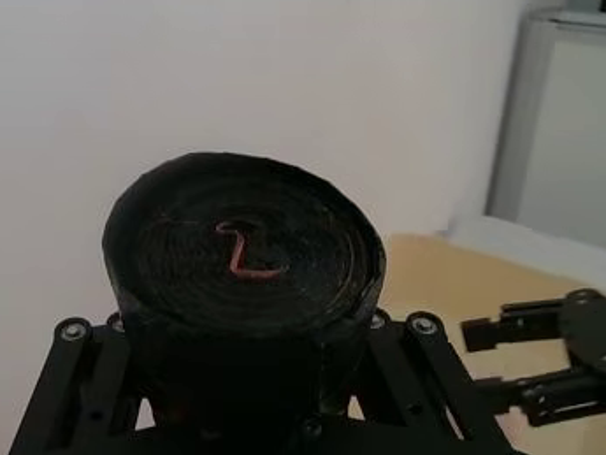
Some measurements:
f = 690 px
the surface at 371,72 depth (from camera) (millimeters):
522
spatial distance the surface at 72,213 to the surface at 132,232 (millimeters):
191
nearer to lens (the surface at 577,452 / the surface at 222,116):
surface at 222,116
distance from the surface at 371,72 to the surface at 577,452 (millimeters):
316
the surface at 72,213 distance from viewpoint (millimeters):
301
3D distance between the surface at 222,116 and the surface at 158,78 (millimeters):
60
